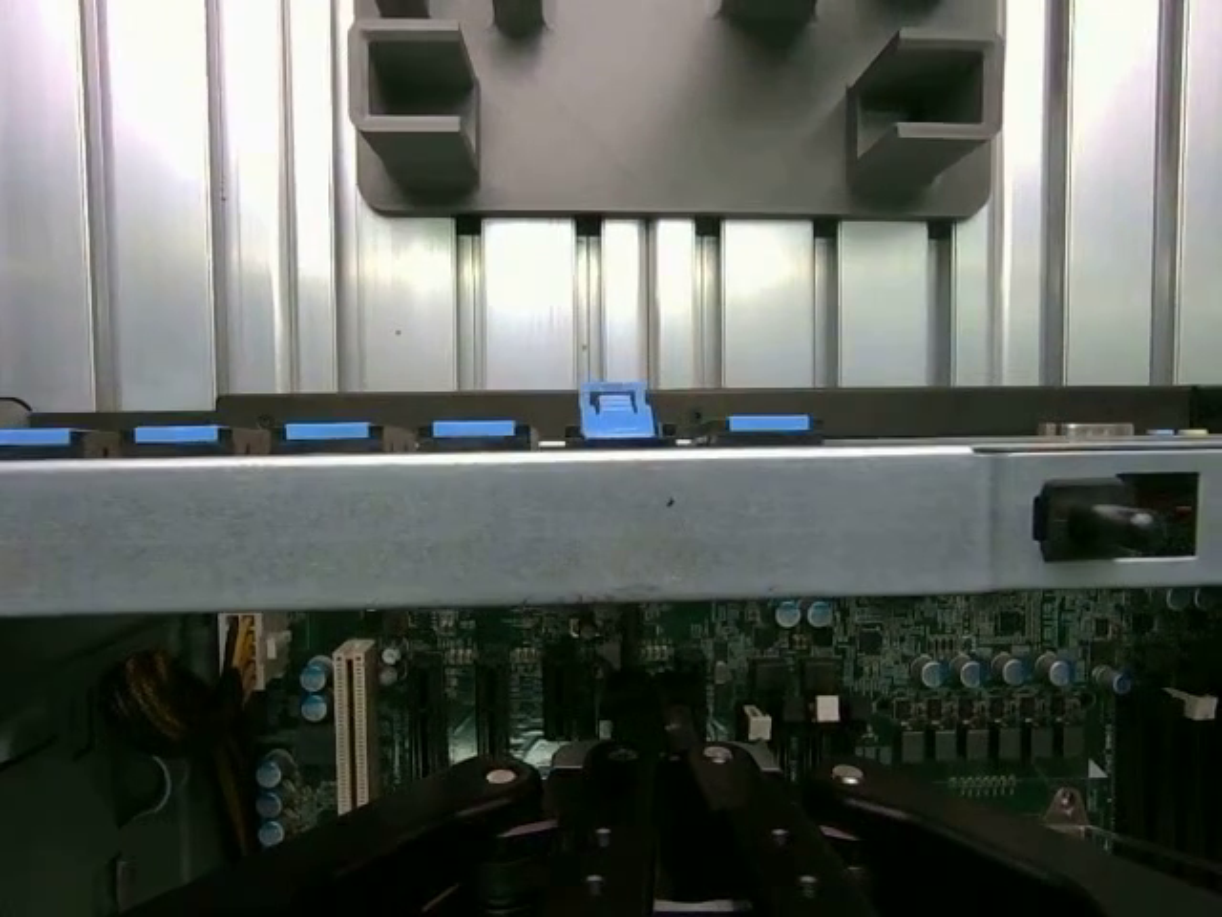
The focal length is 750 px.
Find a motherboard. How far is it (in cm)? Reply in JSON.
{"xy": [986, 696], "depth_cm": 24.0}
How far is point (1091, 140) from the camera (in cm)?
25.5
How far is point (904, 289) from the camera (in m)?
0.25
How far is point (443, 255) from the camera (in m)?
0.25
